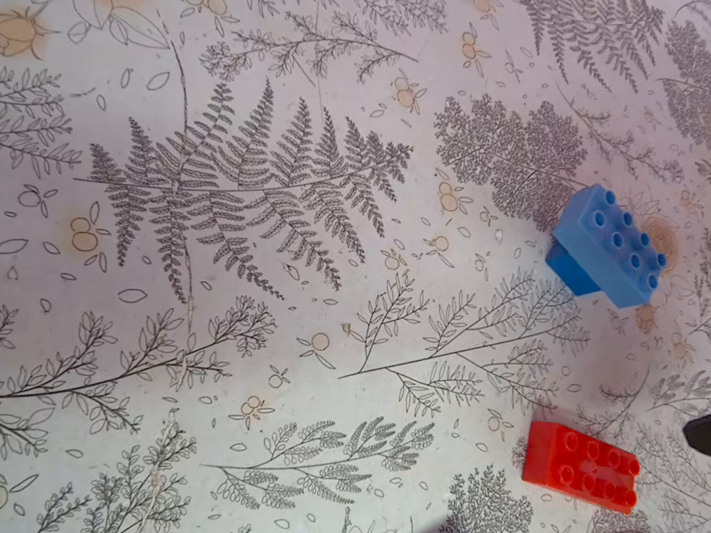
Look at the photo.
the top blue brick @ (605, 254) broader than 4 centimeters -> Yes.
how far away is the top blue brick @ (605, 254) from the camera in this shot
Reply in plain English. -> That's 26.5 centimeters.
